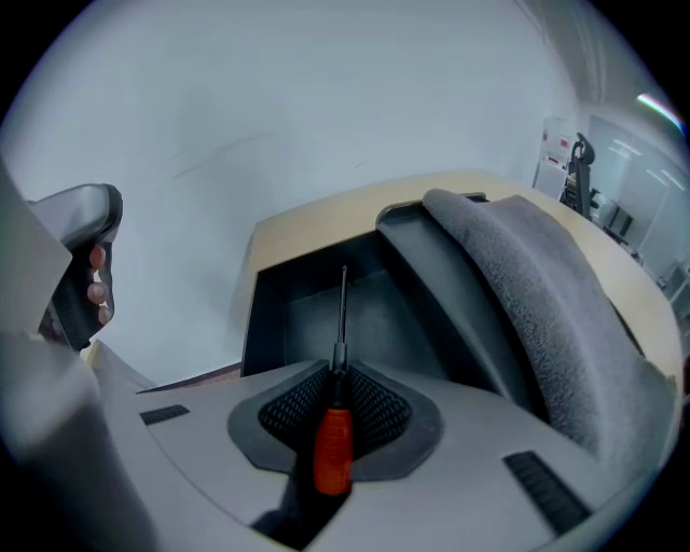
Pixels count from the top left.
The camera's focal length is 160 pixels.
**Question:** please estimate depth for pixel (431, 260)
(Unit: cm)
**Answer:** approx. 11.1 centimeters

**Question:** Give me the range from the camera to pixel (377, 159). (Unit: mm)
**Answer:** approx. 432 millimeters

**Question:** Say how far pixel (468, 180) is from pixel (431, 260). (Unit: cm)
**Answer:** approx. 52.5 centimeters

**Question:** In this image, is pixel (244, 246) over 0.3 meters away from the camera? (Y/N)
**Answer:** Y

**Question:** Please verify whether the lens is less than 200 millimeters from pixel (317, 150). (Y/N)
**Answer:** N

